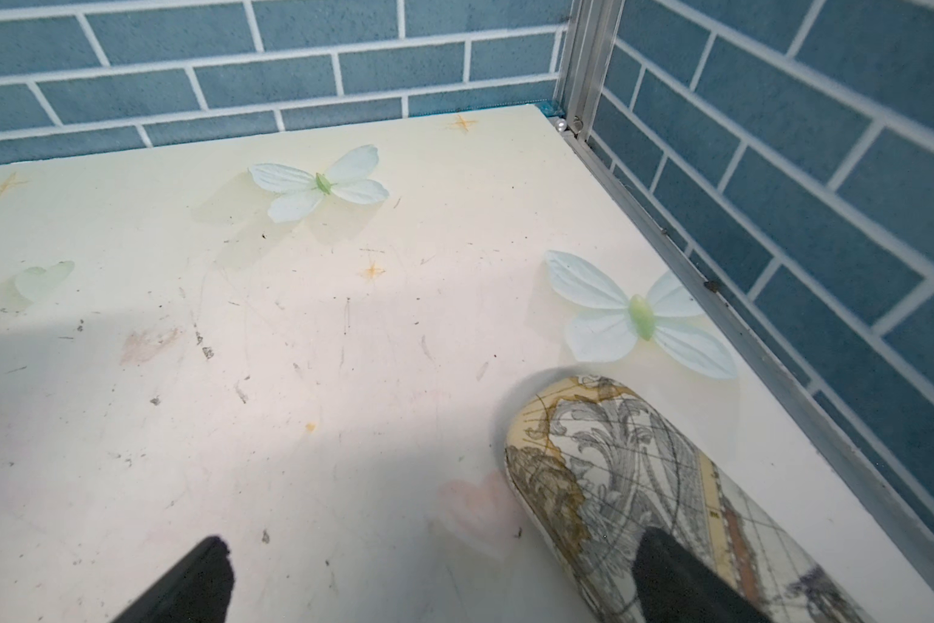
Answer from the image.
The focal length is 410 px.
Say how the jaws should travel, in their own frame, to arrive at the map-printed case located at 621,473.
Right by 0.070 m, then down by 0.023 m, then forward by 0.043 m.

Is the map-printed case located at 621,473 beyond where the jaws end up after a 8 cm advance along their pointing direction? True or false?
False.

